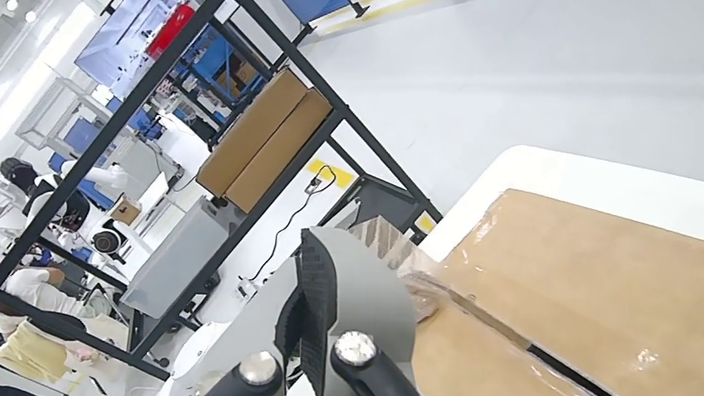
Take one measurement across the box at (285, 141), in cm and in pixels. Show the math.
Physical span ~ 29.0 cm
Edge pixels: (235, 203), (323, 97)
Apparent span = sqrt((323 - 235)**2 + (203 - 97)**2) = 138 px
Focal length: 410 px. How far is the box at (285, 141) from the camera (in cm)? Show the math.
Depth = focal length * physical span / apparent span = 410 * 29.0 / 138 = 86.2 cm
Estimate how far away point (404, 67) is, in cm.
205.8
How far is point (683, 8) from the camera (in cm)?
114.9
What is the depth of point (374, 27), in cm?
263.3
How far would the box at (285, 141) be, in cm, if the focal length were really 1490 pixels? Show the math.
Depth = focal length * physical span / apparent span = 1490 * 29.0 / 138 = 313.1 cm
